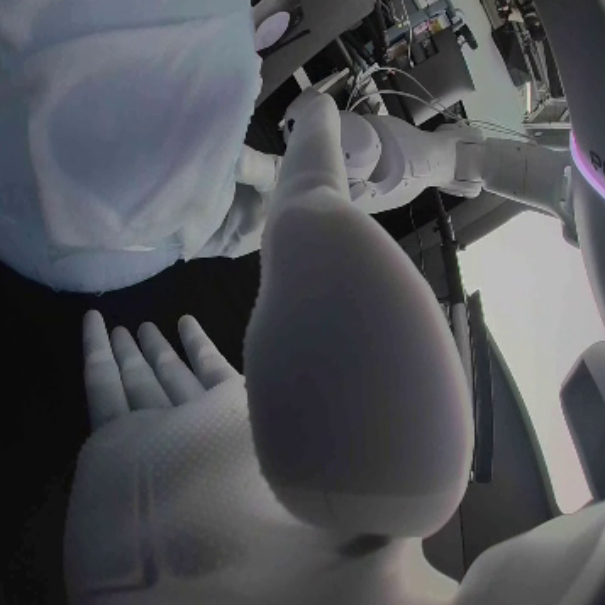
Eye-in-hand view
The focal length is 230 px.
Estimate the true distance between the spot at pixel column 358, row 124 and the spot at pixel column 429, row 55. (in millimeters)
1395 millimetres
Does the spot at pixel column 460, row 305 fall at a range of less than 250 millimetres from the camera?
no
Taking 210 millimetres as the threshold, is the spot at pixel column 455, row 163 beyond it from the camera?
yes
